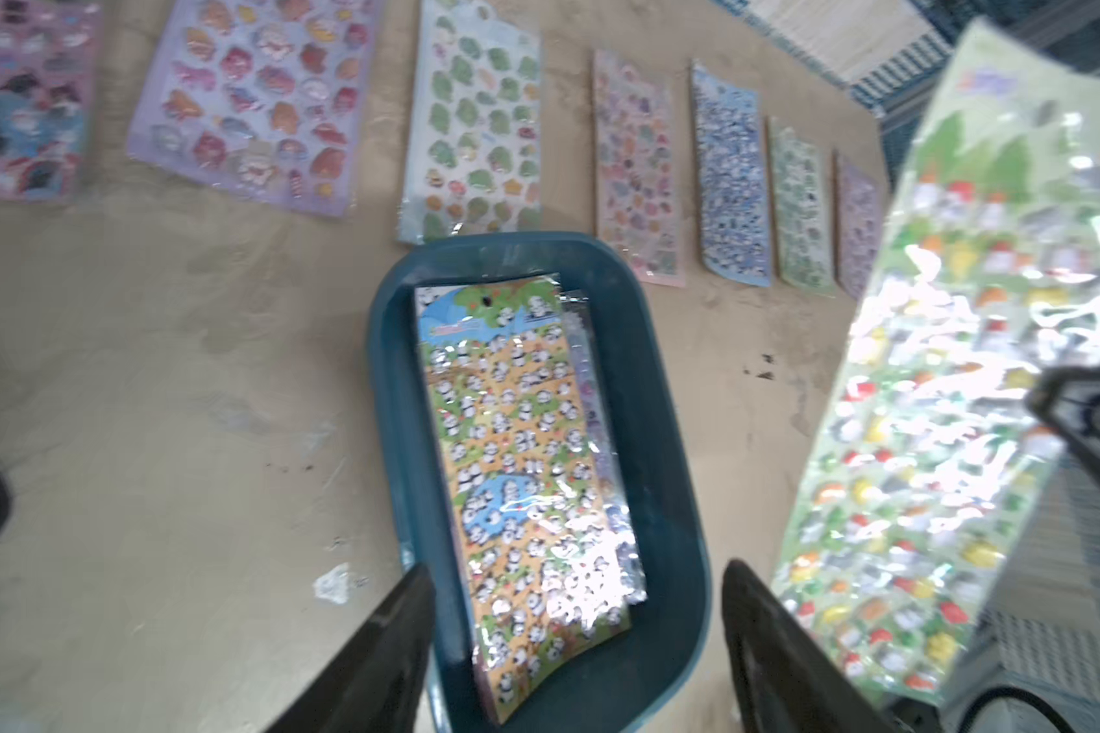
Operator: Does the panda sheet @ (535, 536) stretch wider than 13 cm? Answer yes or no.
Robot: no
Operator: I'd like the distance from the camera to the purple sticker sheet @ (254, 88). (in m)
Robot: roughly 0.239 m
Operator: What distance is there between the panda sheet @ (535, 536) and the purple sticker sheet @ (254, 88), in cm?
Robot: roughly 28.7 cm
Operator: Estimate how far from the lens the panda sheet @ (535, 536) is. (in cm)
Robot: roughly 26.4 cm
